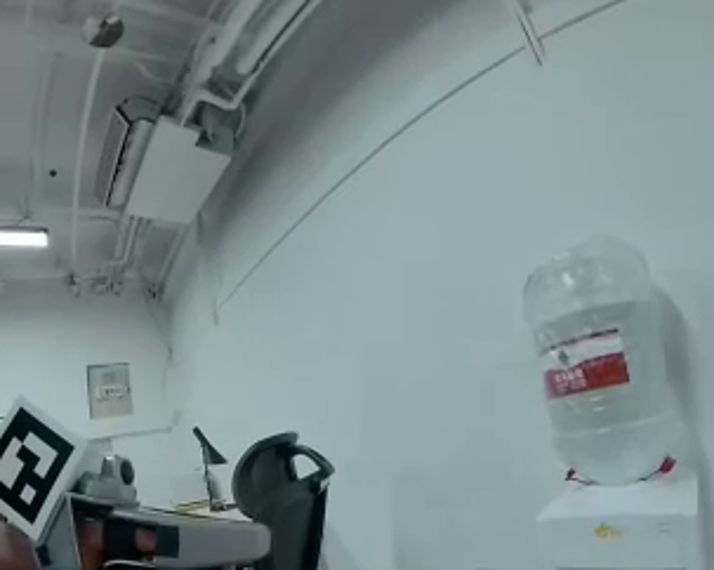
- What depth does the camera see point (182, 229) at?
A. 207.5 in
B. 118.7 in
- B
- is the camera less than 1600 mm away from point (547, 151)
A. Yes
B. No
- A
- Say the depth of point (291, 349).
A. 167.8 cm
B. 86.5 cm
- A
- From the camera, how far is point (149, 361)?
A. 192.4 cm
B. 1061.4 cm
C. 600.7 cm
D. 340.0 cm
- D
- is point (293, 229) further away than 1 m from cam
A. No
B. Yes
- B
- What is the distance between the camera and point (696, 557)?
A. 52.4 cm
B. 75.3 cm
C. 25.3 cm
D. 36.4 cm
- C
